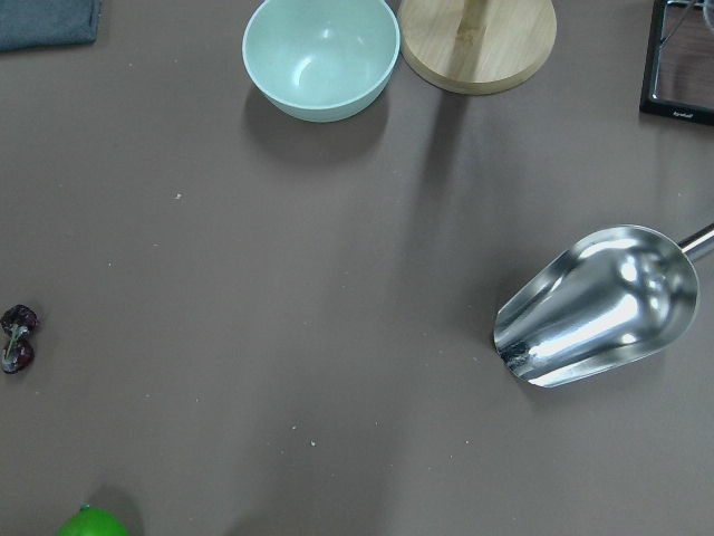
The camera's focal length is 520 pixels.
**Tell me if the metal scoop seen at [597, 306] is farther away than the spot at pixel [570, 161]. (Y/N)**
N.

